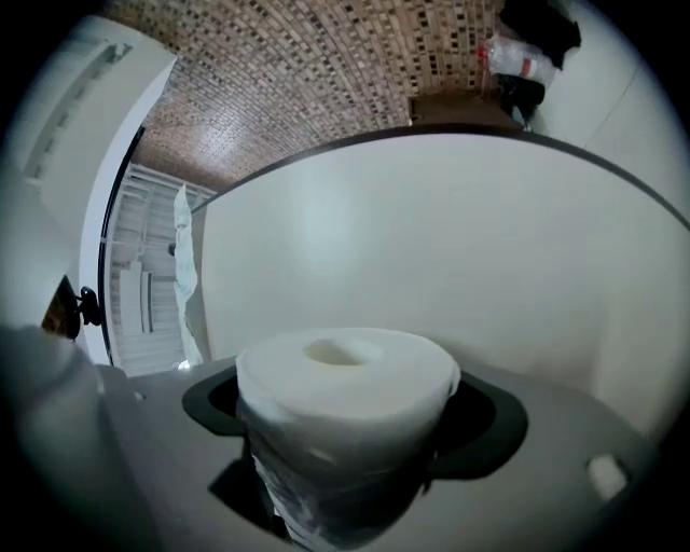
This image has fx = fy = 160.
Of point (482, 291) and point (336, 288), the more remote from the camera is point (336, 288).
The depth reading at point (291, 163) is 168 mm.
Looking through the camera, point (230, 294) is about 243 mm away.
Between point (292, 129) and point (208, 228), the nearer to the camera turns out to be point (208, 228).
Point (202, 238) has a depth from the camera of 312 mm.
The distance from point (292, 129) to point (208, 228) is 2108 mm.
